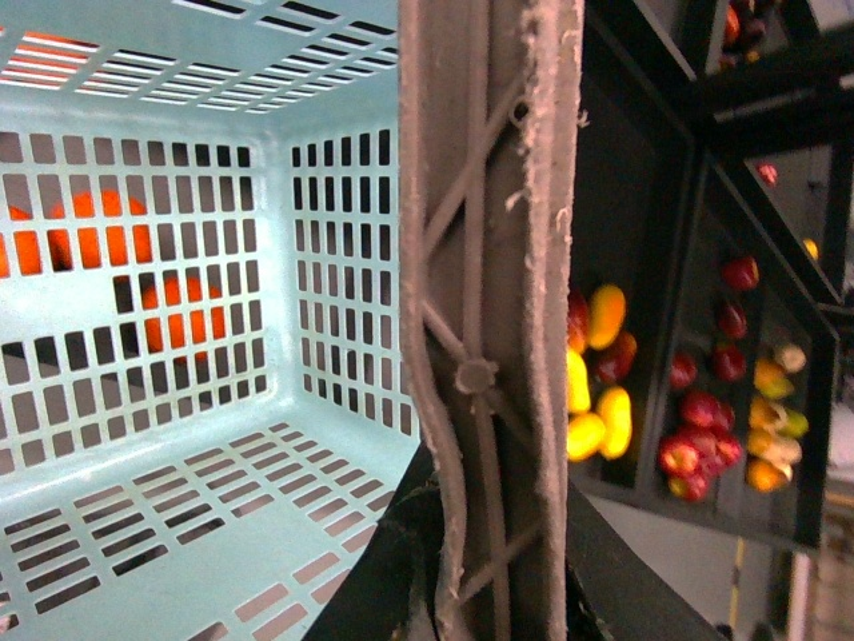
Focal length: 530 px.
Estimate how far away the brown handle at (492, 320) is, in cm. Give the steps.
Actual span ≈ 2.2 cm
Edges: (399, 320), (565, 320)
Span in pixels = 565 - 399 = 166 px
Distance = focal length · actual span / span in pixels = 530 · 2.2 / 166 = 7.0 cm
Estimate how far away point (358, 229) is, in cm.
31.6
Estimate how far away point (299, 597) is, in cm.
24.6
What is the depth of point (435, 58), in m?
0.069
